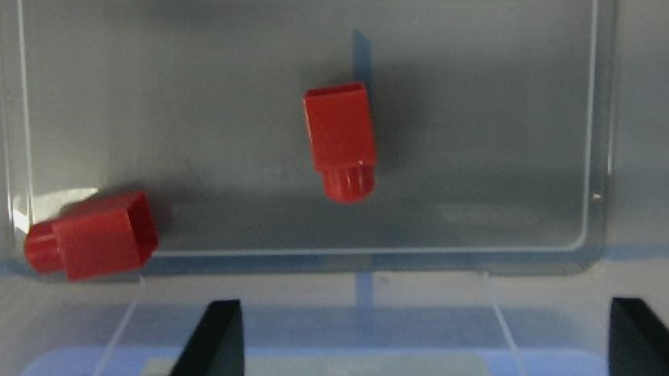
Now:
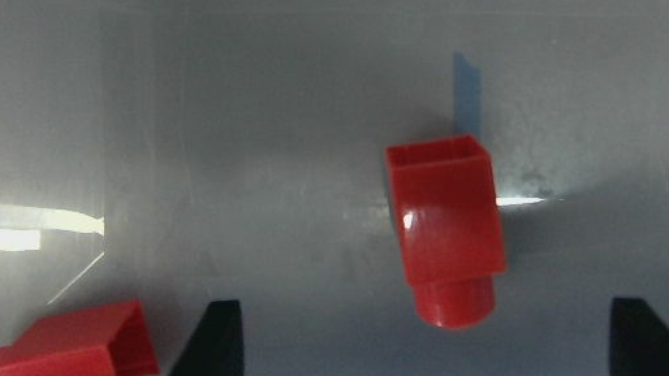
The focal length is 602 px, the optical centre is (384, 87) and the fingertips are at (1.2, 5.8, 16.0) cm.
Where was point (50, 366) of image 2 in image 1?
[91, 222]
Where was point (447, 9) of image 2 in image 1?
[347, 1]
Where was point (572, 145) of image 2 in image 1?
[430, 90]
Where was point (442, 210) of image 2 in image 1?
[336, 124]
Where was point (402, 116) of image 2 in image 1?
[318, 70]
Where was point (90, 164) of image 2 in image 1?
[109, 107]
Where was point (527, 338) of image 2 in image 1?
[402, 216]
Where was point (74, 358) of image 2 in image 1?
[107, 218]
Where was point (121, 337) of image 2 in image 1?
[135, 208]
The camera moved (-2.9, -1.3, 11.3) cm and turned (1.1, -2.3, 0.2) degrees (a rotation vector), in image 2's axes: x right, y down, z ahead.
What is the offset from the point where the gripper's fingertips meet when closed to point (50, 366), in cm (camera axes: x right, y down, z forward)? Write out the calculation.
Same point in image 1: (91, 222)
Lens distortion: small
With the camera's turn undone = (91, 222) rotated by (-1.1, 2.3, -0.2) degrees = (120, 233)
Disparity in y = 233 - 366 = -133 px
Pixels from centre = 233 - 87 = 146 px
Depth = (focal length * move down - pixels from centre * move ahead) / disparity = (602 * (-1.3) - 146 * 11.3) / (-133) = (-782.6 - 1649.8) / (-133) = -2432.4 / (-133) = 18.3 cm
Right of the camera = (x - centre x) * depth / focal length = (50 - 384) * 18.3 / 602 = -10.2 cm
Down from the camera = (y - centre y) * depth / focal length = (366 - 87) * 18.3 / 602 = 8.5 cm
Offset = (right, down, depth) - fingertips = (-10.2, 8.5, 18.3) - (1.2, 5.8, 16.0) = (-11.4, 2.7, 2.3) cm
Between the fingers? no
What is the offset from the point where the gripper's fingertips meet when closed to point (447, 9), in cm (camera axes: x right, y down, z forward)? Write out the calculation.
Same point in image 1: (347, 1)
Lens distortion: small
With the camera's turn undone = (347, 1) rotated by (-1.1, 2.3, -0.2) degrees = (371, 13)
Disparity in x = 371 - 447 = -76 px
Pixels from centre = 371 - 384 = -13 px
Depth = (focal length * move right - pixels from centre * move ahead) / disparity = (602 * (-2.9) - (-13) * 11.3) / (-76) = (-1745.8 - (-146.9)) / (-76) = -1598.9 / (-76) = 21.0 cm
Right of the camera = (x - centre x) * depth / focal length = (447 - 384) * 21.0 / 602 = 2.2 cm
Down from the camera = (y - centre y) * depth / focal length = (9 - 87) * 21.0 / 602 = -2.7 cm
Offset = (right, down, depth) - fingertips = (2.2, -2.7, 21.0) - (1.2, 5.8, 16.0) = (1.0, -8.5, 5.0) cm
Between the fingers? no
